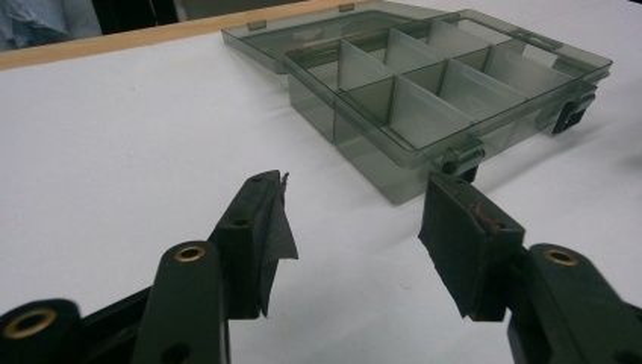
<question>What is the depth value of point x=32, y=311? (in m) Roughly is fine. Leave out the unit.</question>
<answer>0.06</answer>
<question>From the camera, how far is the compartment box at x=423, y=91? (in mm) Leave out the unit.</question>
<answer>199</answer>
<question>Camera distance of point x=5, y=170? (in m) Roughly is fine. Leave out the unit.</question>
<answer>0.21</answer>
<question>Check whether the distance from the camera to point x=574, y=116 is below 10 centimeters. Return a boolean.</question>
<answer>False</answer>
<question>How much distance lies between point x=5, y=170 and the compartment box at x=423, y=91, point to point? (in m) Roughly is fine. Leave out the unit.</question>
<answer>0.27</answer>
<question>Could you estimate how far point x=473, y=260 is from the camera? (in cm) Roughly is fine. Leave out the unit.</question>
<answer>7</answer>
